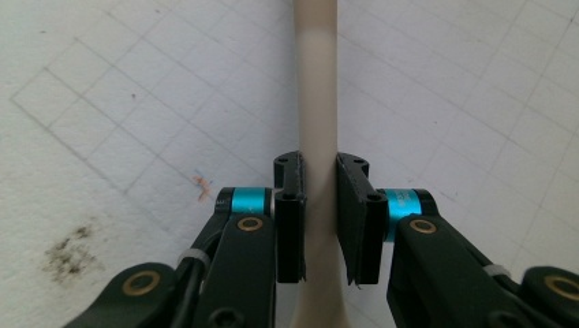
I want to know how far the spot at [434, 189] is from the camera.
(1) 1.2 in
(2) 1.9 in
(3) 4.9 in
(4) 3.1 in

(3)

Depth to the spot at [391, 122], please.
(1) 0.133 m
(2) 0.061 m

(1)

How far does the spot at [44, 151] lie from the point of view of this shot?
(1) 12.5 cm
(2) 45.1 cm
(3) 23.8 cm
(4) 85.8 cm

(1)

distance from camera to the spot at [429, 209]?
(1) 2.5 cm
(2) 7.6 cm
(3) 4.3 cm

(2)

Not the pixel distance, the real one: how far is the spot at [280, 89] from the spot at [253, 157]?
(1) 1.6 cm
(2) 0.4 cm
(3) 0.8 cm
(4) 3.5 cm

(4)

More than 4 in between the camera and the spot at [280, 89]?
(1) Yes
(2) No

(1)

